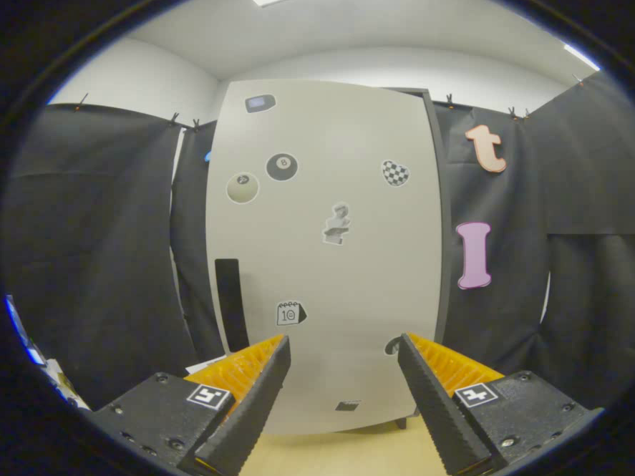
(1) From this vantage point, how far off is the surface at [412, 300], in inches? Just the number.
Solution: 13.6
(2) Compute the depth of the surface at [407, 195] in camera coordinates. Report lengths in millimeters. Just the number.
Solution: 346
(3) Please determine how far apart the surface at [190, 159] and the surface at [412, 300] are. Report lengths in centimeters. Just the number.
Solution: 132.7
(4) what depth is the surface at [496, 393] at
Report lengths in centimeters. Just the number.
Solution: 5.2
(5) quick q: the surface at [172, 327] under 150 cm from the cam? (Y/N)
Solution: Y
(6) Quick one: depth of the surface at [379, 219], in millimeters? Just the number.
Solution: 334
